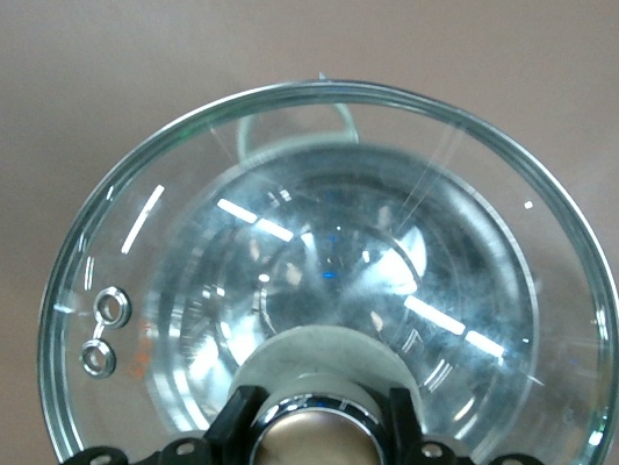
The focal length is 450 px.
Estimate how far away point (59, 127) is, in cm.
36.8
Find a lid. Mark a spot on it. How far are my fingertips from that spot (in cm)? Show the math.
Where the fingertips would meet: pixel (322, 427), depth ≈ 16.4 cm
Lid: pixel (368, 210), depth ≈ 23.6 cm
Forward = object depth − fingertip depth = 23.6 − 16.4 = 7.2 cm
Right of the fingertips ≈ 2.0 cm
Down from the fingertips ≈ -8.6 cm
Total distance = √(forward² + right² + down²) = √(7.2² + 2.0² + (-8.6)²) = 11.4 cm
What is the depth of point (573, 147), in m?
0.386
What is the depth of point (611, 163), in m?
0.390
